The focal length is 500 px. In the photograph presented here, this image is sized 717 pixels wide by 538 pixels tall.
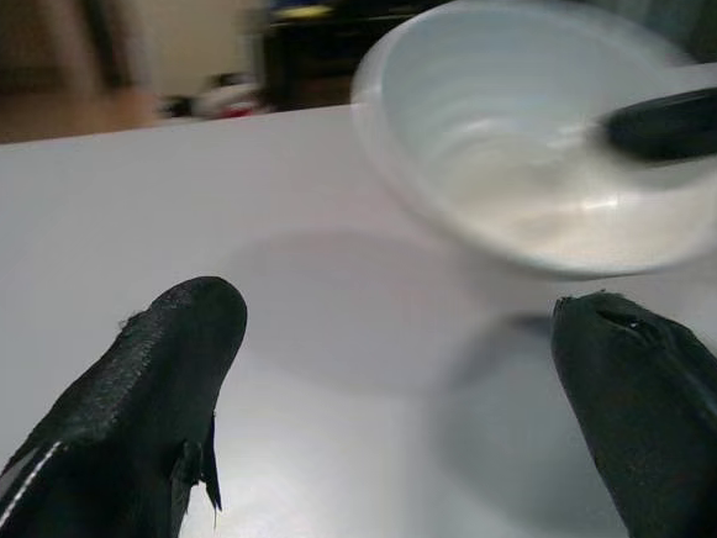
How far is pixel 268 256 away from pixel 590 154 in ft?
0.69

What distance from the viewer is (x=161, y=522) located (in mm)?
69

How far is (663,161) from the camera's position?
0.23 m

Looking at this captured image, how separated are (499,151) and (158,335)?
0.22m

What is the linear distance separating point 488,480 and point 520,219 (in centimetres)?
11.7

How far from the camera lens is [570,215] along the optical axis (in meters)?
0.24

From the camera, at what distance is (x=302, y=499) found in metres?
0.20

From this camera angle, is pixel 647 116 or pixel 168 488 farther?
pixel 647 116

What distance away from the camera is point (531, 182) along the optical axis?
0.25 metres

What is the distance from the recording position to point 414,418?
22.8 centimetres

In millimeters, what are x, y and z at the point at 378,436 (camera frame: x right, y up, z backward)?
(9, -74, -221)

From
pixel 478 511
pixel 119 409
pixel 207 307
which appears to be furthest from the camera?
pixel 478 511

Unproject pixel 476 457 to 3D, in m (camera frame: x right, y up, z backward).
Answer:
(0.050, -0.079, -0.209)

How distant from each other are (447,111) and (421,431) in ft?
0.51

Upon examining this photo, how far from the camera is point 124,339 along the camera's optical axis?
2.90 inches

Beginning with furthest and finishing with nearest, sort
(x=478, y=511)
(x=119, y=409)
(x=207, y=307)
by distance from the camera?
1. (x=478, y=511)
2. (x=207, y=307)
3. (x=119, y=409)

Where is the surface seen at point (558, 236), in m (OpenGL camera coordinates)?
(0.092, 0.015, -0.231)

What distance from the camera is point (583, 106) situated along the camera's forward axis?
0.845 ft

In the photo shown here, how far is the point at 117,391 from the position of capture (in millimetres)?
63

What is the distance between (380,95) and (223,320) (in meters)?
0.15

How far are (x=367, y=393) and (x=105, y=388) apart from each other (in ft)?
0.62

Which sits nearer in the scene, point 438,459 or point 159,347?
point 159,347

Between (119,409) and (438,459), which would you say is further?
(438,459)
